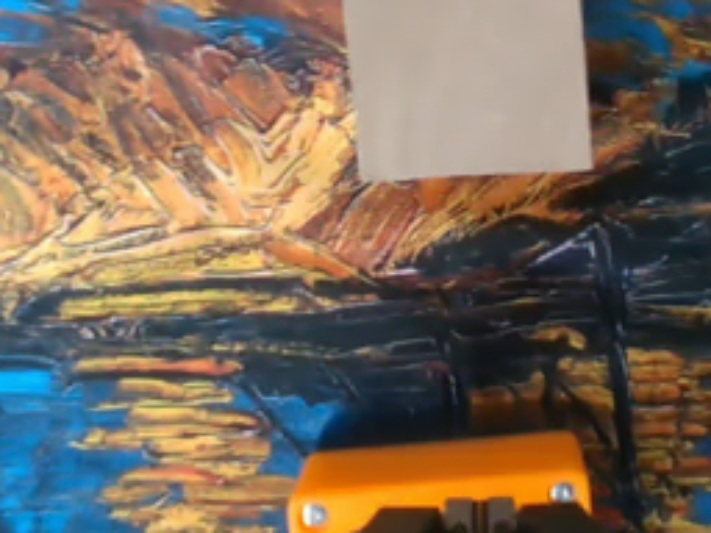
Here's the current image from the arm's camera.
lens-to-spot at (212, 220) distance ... 381 mm.
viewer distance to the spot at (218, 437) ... 395 mm.
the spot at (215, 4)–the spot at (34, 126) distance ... 65 mm.
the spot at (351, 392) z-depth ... 388 mm.
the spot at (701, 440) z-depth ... 379 mm.
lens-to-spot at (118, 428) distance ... 397 mm.
